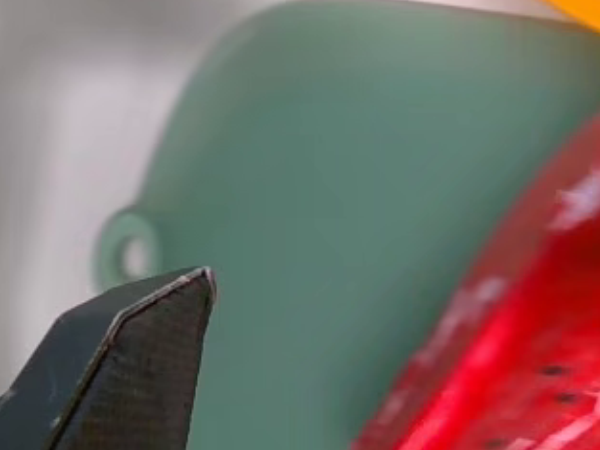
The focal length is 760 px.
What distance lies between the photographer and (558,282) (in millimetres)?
114

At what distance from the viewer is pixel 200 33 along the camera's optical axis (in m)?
0.269

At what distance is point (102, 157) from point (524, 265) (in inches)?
8.34

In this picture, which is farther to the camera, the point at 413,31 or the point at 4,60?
the point at 4,60

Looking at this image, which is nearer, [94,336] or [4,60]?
[94,336]

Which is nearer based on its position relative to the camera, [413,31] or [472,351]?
[472,351]

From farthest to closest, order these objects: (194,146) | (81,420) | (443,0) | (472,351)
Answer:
(194,146), (443,0), (472,351), (81,420)

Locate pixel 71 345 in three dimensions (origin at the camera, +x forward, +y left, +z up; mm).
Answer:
(73, 21, -11)

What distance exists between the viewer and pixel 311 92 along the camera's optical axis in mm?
240

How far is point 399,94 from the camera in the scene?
222 millimetres

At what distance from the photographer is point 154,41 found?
0.927ft

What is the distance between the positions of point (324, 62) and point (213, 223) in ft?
0.215

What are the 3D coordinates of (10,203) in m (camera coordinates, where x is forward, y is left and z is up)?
(0.327, 0.117, 0.009)

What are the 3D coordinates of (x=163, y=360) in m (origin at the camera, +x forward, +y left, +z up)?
(0.085, 0.014, -0.015)

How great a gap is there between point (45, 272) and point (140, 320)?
0.810ft

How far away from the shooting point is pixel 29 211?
31.9 centimetres

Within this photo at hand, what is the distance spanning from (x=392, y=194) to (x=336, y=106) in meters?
0.034

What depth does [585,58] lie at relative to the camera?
0.191 m

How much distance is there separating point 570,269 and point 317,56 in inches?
5.69

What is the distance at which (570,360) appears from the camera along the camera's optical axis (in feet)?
0.410

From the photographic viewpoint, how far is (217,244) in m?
0.258

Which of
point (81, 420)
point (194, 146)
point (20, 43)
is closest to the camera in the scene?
point (81, 420)

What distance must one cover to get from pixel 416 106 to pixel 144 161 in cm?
11.0
